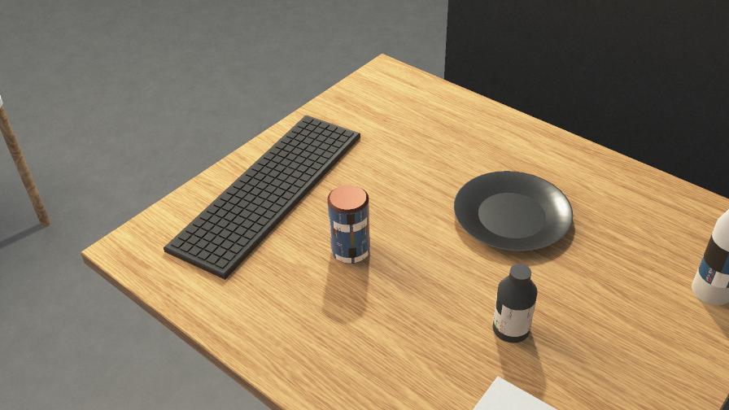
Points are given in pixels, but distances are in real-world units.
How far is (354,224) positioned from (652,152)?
87.8 centimetres

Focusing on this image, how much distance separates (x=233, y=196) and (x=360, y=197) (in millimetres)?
288

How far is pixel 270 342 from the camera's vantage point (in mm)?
1155

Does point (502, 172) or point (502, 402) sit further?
point (502, 172)

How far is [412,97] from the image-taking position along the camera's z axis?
5.331ft

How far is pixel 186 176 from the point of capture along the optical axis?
2.478 meters

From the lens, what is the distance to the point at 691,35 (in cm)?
154.2

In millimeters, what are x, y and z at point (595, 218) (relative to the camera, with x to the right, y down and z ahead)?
(403, 23, 1339)

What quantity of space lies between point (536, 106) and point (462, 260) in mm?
762

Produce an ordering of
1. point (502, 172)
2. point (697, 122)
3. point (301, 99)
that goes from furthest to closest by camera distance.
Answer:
point (301, 99)
point (697, 122)
point (502, 172)

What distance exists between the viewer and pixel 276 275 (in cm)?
125.7

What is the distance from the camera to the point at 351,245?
123.8 cm

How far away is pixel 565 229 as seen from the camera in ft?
4.246

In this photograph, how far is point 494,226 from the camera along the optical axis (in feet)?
4.342

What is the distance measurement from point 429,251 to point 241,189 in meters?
0.367

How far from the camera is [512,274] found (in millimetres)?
1077

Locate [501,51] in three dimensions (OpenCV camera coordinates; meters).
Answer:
(0.337, -0.376, 1.882)

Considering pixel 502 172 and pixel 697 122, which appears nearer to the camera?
pixel 502 172

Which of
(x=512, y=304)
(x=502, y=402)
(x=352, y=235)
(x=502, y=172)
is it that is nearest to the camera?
(x=502, y=402)

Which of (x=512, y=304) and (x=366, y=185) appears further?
(x=366, y=185)

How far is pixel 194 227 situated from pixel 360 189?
30.9 centimetres

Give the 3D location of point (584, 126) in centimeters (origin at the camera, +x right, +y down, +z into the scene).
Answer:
(52.8, -18.8, 183.8)

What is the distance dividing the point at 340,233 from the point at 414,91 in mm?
527
